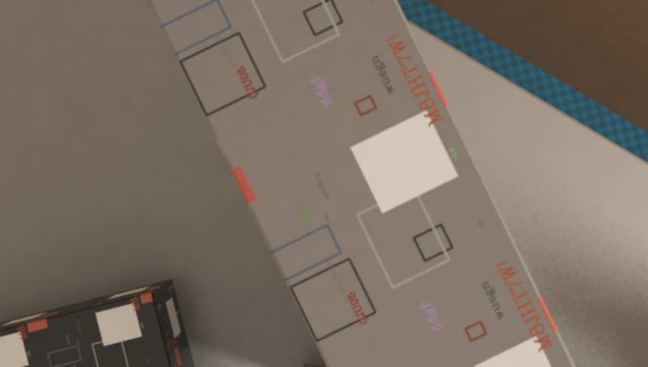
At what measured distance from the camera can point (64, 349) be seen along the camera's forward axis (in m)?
0.427

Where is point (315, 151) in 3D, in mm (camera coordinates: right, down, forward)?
(-2, -7, 180)

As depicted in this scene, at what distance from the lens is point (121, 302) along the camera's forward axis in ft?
1.399

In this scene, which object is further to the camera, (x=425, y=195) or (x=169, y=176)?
(x=169, y=176)

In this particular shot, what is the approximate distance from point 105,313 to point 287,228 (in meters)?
0.278

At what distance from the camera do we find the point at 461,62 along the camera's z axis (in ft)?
1.588

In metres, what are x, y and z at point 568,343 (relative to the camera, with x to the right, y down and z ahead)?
(0.155, 0.101, 0.485)

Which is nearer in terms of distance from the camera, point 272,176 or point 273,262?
point 272,176

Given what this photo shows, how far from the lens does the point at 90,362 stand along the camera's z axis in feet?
1.400

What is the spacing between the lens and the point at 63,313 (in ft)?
1.404

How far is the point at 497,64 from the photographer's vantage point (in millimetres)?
1407

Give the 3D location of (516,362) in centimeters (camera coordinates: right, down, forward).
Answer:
(4.5, 4.2, 18.0)

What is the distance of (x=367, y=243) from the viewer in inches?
7.09

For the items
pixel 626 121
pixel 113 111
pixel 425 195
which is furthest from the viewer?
pixel 626 121

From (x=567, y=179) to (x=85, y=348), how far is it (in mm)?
307

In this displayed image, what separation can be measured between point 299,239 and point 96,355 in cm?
28.7

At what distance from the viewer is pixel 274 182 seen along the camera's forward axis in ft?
0.591

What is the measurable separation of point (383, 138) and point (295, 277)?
0.127 ft

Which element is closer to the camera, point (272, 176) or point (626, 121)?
point (272, 176)

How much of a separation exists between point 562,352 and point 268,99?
0.091 meters

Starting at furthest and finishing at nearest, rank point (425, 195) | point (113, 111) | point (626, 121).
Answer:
point (626, 121)
point (113, 111)
point (425, 195)

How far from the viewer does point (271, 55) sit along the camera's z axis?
180mm

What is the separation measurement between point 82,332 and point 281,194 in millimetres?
287
